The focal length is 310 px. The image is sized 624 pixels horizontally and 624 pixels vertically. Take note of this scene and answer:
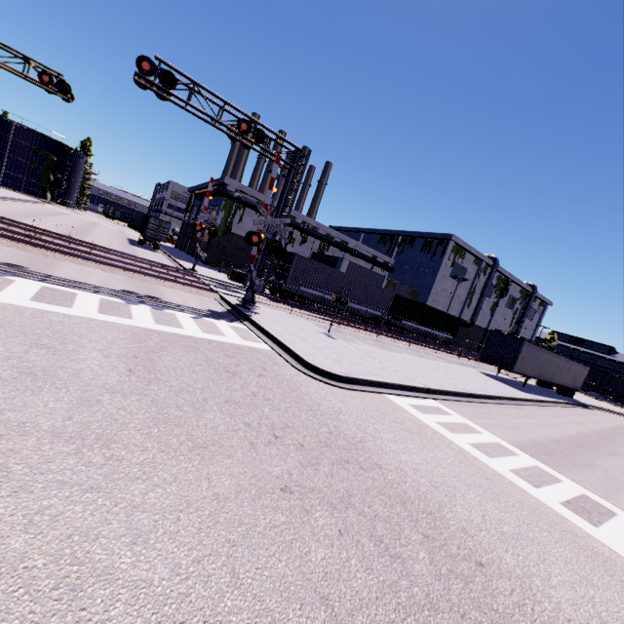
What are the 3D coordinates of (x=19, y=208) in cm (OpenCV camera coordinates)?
(-2818, -1002, 3011)

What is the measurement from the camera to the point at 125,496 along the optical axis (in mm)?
3164

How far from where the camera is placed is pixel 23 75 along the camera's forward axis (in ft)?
55.6

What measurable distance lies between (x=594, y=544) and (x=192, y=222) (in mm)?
54687

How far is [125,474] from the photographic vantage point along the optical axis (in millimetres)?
3438

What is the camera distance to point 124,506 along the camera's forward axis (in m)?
3.05

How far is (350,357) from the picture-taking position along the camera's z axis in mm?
12852

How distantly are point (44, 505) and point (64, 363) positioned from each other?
3.17m

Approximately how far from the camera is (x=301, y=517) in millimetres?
3715

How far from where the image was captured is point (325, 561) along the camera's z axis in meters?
3.23

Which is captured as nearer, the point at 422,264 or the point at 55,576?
the point at 55,576

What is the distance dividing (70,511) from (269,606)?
196 centimetres

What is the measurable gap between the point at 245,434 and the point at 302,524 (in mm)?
1788

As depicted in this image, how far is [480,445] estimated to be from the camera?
8.52 meters

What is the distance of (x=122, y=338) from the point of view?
716 cm

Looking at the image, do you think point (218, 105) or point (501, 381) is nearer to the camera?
point (218, 105)

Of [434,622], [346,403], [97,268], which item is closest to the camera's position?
[434,622]

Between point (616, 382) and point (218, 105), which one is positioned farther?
point (616, 382)

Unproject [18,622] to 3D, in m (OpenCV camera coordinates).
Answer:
(-1.88, 1.99, 2.00)

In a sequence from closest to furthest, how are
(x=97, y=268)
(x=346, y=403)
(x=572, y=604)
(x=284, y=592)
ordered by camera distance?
(x=284, y=592) < (x=572, y=604) < (x=346, y=403) < (x=97, y=268)

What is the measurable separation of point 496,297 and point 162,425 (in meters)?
64.8

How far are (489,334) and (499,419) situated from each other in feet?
50.6

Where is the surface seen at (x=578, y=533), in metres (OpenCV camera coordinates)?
(4.80, 3.99, 5.61)
